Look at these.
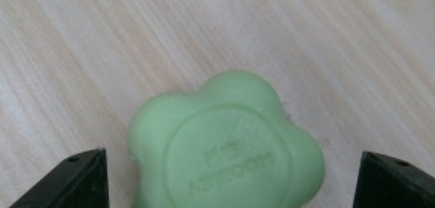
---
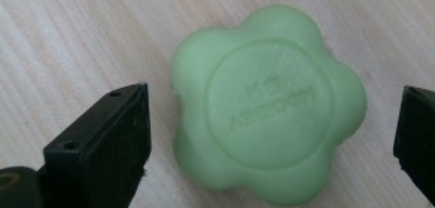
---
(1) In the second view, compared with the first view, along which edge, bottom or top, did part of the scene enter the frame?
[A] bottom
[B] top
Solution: [A] bottom
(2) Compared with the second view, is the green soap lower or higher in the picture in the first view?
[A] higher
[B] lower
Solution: [B] lower
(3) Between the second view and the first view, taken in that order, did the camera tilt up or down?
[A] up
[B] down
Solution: [A] up
